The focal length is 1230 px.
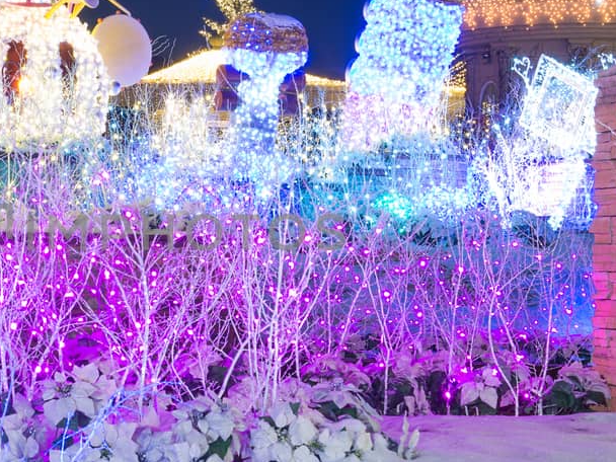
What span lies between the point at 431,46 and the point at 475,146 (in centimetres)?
184

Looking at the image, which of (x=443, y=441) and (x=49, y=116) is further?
(x=49, y=116)

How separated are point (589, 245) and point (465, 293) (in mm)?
4041

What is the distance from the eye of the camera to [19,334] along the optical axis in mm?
6855

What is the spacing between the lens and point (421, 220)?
51.1 feet

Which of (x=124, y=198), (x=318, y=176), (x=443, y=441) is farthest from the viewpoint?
(x=318, y=176)

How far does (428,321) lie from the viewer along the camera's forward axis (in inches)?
361

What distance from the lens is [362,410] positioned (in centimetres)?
614

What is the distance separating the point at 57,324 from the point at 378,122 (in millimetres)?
14917

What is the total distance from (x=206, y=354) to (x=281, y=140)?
53.0 ft

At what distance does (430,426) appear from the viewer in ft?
21.9

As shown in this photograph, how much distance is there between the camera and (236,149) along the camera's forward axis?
2164 centimetres

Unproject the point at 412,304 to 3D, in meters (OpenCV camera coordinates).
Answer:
(0.78, 0.56, 9.57)

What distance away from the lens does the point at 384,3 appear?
2058 centimetres

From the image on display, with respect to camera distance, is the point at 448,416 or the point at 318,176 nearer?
the point at 448,416

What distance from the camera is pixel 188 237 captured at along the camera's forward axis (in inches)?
312

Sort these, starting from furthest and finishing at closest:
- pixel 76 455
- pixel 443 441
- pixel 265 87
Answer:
pixel 265 87 → pixel 443 441 → pixel 76 455

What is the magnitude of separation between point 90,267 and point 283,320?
141 centimetres

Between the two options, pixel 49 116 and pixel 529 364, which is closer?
pixel 529 364

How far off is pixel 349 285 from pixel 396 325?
2.26 m

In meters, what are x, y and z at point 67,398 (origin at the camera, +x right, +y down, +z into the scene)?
(-1.10, 0.77, 5.57)

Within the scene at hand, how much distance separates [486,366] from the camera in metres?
7.75

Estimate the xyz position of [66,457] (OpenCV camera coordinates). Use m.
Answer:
(-1.02, 0.96, 5.13)
